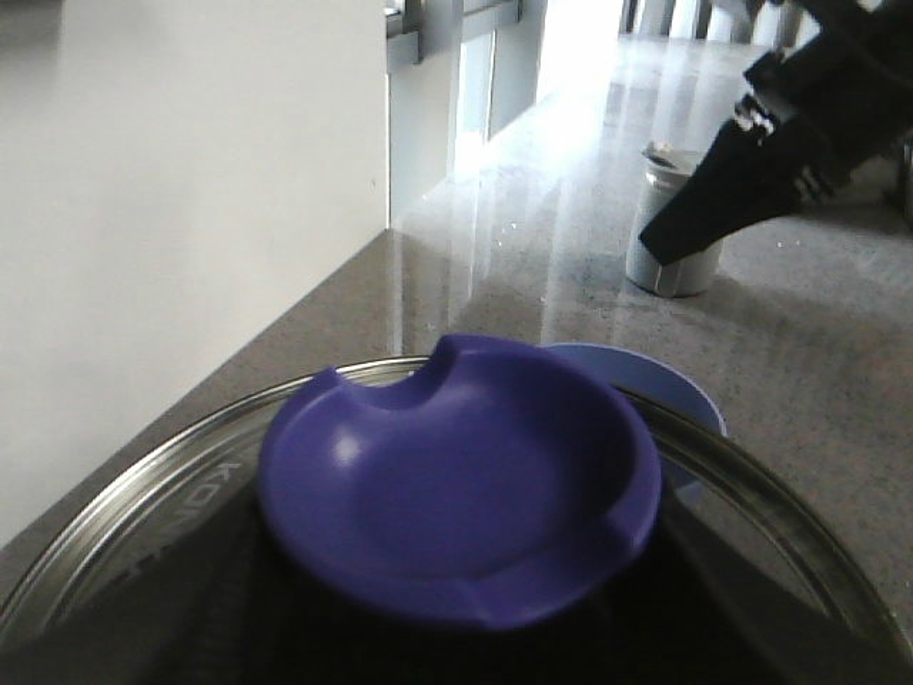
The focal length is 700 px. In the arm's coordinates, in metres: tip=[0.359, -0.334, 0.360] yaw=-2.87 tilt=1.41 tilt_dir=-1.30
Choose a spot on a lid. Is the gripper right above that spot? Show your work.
Lid: pixel (457, 485)
Spot straight below the gripper: (454, 514)
Gap right in the picture ≈ 0.001 m
Gap up in the picture ≈ -0.004 m
Picture right, in the arm's axes = (cos(yaw), sin(yaw)) = (cos(-2.87), sin(-2.87)) = (-0.963, -0.268)
Picture up, in the arm's axes = (-sin(yaw), cos(yaw)) = (0.268, -0.963)
Move = gap right * picture right + gap up * picture up = 0.001 * (-0.963, -0.268) + (-0.004) * (0.268, -0.963) = (-0.002, 0.004) m
Target = tip + move = (0.359, -0.334) + (-0.002, 0.004) = (0.357, -0.330) m
Length of the move = sqrt((-0.002)^2 + 0.004^2) = 0.004 m
Lined up (within 0.02 m)? 0.004 < 0.02, so yes
